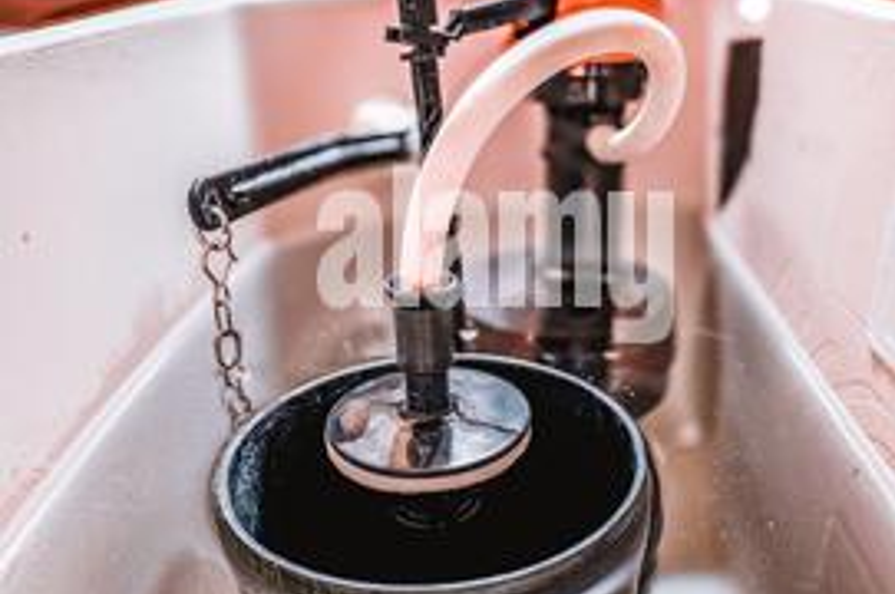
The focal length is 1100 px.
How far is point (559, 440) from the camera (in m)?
0.31
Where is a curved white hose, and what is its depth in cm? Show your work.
Pixel: (523, 84)
Endpoints: (404, 232), (662, 24)
Size in the image = √((662 - 404)² + (232 - 24)²) = 331 px
Real size ≈ 8.1 cm
Distance from the camera = focal length × real size / size in the image = 1100 × 8.1 / 331 = 26.9 cm
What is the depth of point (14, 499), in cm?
32.1
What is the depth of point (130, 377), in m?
0.40
